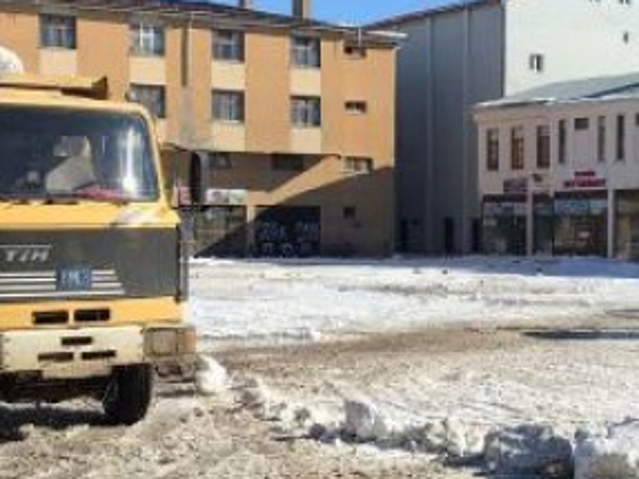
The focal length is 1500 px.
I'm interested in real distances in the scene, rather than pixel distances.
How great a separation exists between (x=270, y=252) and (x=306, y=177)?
4299 mm

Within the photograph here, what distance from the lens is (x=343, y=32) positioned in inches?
2932

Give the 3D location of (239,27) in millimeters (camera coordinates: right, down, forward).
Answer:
(-3791, -10100, 72730)

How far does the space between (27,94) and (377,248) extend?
64.2 metres

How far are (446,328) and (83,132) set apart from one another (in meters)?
12.8

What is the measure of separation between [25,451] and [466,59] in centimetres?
6748

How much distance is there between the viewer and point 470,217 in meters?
76.1

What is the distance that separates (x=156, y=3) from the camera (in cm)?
7130

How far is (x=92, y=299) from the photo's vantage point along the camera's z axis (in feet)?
37.1

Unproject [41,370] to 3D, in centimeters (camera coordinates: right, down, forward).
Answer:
(-199, 95, 1109)

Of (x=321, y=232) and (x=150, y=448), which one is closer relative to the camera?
(x=150, y=448)

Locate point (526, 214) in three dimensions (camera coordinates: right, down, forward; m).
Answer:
(9.78, -1.17, 70.76)

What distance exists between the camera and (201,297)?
32.6 metres

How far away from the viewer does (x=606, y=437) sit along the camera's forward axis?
10055 millimetres

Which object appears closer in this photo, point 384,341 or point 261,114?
point 384,341

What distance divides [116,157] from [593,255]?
184 ft

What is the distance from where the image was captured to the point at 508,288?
125 ft

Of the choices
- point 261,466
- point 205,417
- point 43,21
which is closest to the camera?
point 261,466

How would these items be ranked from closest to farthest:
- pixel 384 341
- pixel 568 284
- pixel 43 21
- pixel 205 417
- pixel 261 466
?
pixel 261 466 → pixel 205 417 → pixel 384 341 → pixel 568 284 → pixel 43 21

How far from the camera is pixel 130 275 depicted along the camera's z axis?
11.5 m

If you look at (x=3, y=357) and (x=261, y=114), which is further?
(x=261, y=114)

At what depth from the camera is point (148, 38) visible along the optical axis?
70.8 m

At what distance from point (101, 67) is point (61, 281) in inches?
2297
